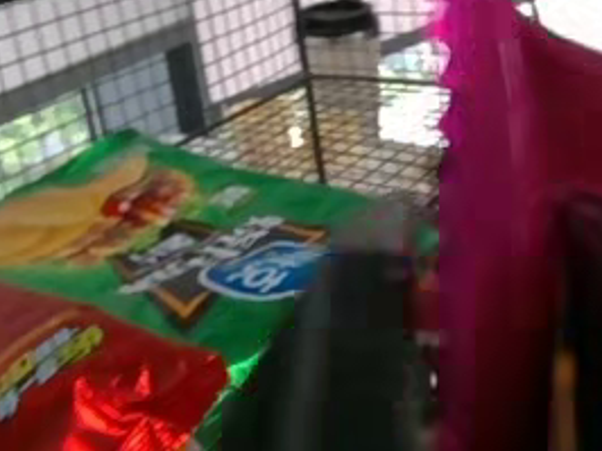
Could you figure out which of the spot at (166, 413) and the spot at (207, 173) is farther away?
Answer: the spot at (207, 173)
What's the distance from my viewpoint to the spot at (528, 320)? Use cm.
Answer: 8.7 cm
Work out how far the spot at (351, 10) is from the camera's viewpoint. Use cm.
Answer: 79.4 cm
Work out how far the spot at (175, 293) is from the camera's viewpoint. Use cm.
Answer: 29.1 cm
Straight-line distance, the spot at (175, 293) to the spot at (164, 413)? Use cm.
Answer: 6.9 cm
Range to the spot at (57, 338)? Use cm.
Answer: 24.7 cm
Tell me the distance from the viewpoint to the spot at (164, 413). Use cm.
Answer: 22.7 cm
